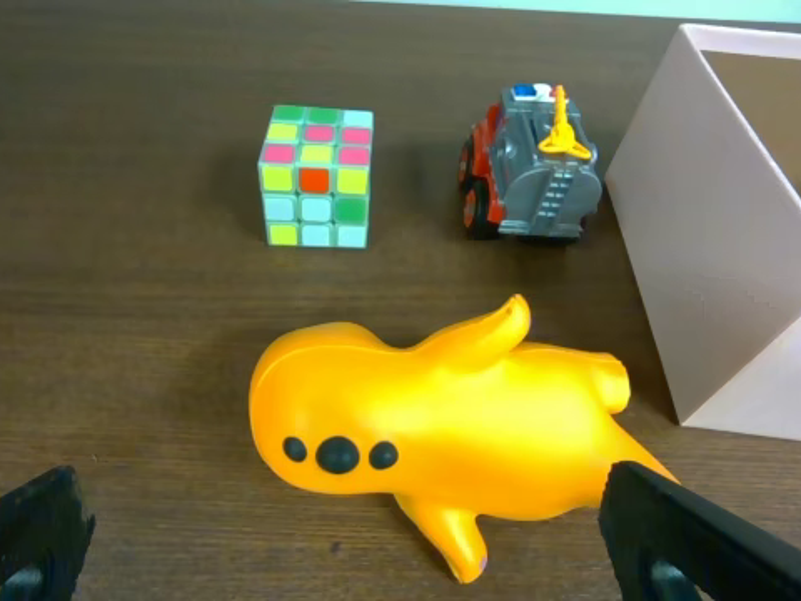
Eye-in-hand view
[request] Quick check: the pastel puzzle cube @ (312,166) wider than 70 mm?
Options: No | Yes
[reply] No
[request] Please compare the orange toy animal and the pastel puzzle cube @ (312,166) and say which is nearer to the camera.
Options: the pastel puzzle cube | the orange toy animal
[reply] the orange toy animal
